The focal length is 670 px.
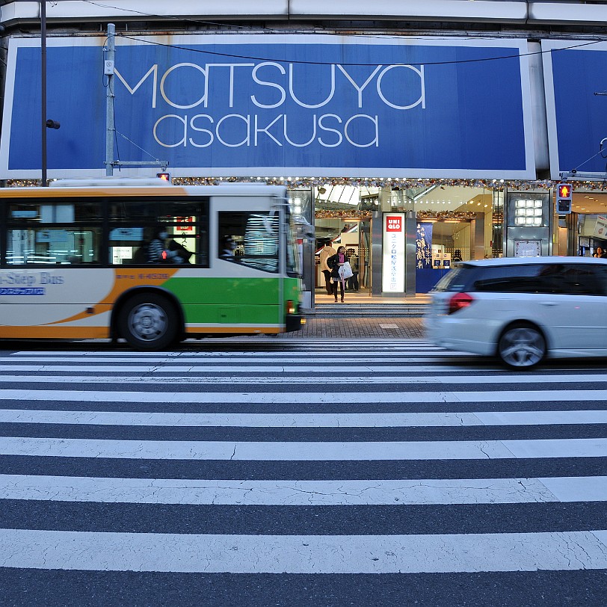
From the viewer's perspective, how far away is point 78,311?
41.7 feet

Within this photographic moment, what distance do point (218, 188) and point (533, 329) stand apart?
6.33m

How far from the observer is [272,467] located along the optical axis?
527cm

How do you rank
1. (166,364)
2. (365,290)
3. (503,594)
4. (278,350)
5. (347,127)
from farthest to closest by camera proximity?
(365,290) > (347,127) > (278,350) > (166,364) > (503,594)

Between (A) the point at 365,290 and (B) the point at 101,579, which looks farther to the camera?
(A) the point at 365,290

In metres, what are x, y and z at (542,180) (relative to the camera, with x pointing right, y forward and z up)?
(7.91, 22.17, 4.07)

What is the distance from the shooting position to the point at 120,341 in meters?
14.7

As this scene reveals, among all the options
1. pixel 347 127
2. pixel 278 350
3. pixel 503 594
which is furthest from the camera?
pixel 347 127

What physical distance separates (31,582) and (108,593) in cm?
44

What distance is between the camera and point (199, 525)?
412 centimetres

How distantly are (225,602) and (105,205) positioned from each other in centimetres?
1066

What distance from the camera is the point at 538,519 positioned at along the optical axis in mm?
4227

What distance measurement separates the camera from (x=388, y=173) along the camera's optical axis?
2136 cm

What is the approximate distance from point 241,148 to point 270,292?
10232 mm

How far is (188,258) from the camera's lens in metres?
12.6

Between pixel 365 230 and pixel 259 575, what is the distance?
2298cm

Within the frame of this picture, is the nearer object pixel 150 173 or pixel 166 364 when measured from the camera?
pixel 166 364

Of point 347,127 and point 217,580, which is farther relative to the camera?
point 347,127

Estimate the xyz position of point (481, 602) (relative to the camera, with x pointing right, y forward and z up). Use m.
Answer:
(0.84, 3.18, -1.42)

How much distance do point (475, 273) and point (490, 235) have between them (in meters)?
15.5

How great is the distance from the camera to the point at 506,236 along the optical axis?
23531 millimetres

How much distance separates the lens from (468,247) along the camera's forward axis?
26.1 meters

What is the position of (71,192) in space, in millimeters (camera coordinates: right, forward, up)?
(-4403, 12695, 2106)
